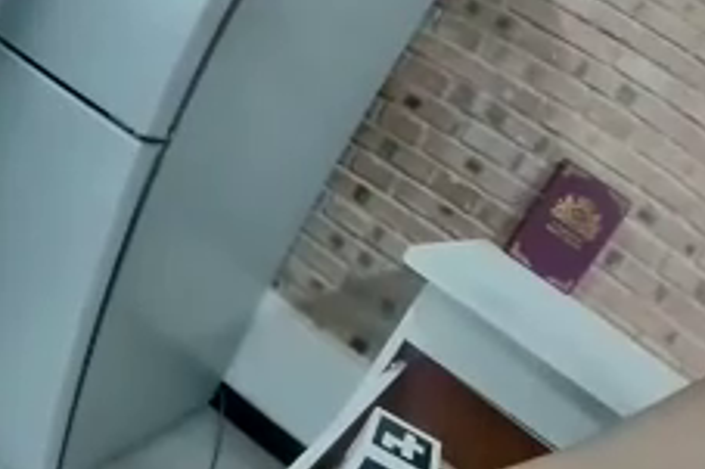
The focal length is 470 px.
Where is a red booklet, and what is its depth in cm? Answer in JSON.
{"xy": [566, 222], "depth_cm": 86.6}
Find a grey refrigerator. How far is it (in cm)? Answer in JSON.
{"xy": [166, 41], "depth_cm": 43.2}
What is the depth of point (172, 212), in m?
0.60
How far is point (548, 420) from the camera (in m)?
0.43
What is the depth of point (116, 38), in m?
0.45
